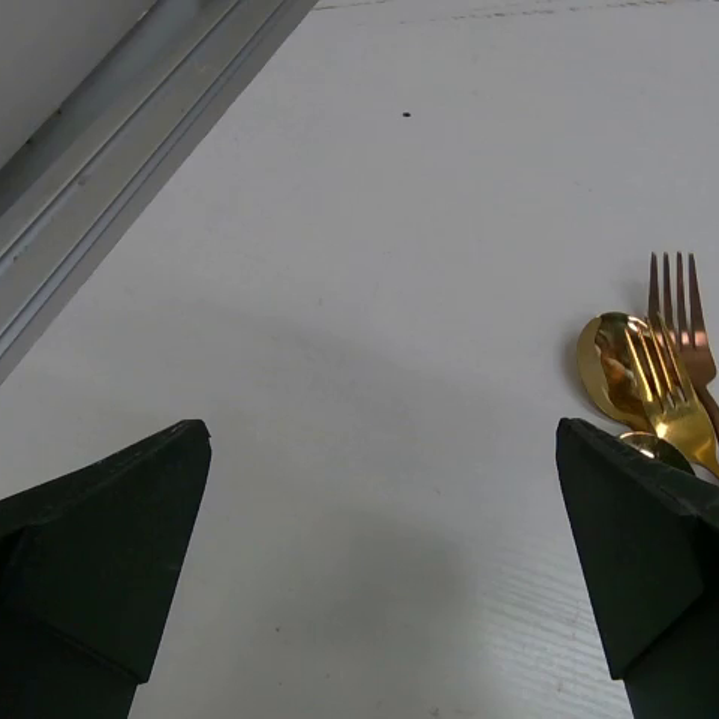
Would the gold spoon at pixel (614, 367) survive a crop that discards the left half of the image?
yes
To centre the metal rail at pixel (81, 165) in the shot, which way should the camera pan, right or left?
left
Which direction, left or right, should a viewer glance to move from the metal rail at pixel (81, 165) over to the gold spoon at pixel (614, 367) in this picture?
right
Suppose a haze effect is added that grows stronger toward the bottom of the picture; which of the gold spoon at pixel (614, 367) or the metal rail at pixel (81, 165) looks hazier?
the gold spoon
Placing a thin print of this photo face down on a lightbox and looking down through the paper, which side would the copper fork at pixel (700, 360) appear on: left or right?
left
In the camera's view, which way, right or left, should the copper fork at pixel (700, 360) be pushed to move it toward the gripper?
left
